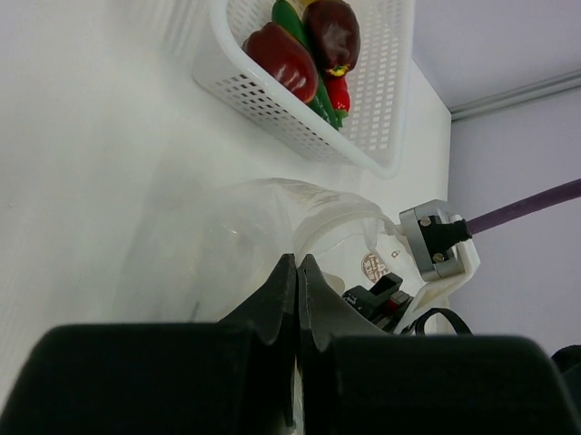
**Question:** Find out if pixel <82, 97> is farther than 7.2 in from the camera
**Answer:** yes

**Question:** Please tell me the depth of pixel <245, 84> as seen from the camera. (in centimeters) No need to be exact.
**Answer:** I'd say 31 cm.

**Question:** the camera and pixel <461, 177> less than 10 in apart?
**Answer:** no

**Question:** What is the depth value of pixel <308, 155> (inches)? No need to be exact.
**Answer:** The depth is 17 in.

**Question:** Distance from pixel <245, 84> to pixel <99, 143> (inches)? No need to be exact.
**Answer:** Looks like 5 in.

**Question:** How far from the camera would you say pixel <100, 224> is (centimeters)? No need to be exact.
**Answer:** It's about 27 cm away.

